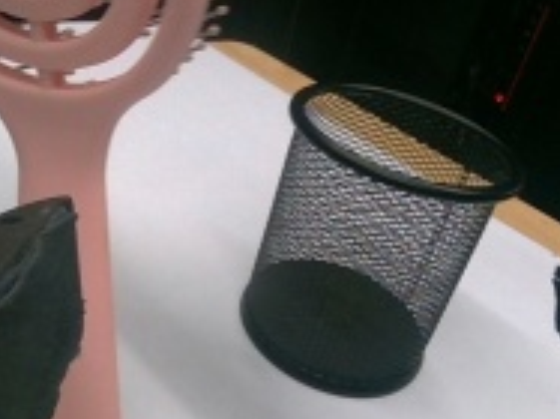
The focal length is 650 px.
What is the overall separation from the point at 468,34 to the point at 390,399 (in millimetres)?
1436

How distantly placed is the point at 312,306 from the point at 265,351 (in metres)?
0.04

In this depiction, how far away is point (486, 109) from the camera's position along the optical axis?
194.0 cm

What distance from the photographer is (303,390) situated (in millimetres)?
255

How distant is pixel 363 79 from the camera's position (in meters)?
1.74

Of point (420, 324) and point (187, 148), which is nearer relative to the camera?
point (420, 324)

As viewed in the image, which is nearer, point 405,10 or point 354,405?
point 354,405

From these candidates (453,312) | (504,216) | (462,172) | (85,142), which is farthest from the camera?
(504,216)

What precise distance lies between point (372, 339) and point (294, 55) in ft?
4.64

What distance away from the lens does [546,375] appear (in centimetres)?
30.3

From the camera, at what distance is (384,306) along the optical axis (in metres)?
0.24

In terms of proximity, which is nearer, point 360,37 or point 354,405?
point 354,405

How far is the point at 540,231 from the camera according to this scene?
1.576ft

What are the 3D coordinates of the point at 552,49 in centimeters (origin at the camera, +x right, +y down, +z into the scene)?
(74.0, -43.6, 176.9)

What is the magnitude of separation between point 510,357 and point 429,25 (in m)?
1.41

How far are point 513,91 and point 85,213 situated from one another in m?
1.92

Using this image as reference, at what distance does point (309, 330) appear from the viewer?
24.9 cm

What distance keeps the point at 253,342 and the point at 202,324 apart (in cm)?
2.2

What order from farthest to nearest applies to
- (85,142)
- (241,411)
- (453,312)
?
(453,312)
(241,411)
(85,142)

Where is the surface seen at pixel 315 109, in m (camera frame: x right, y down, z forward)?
(0.014, -0.040, 0.257)

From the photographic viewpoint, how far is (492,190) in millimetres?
220

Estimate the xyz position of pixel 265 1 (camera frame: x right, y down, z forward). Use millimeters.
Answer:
(-33, -458, 1419)

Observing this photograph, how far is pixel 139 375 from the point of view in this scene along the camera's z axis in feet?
0.79
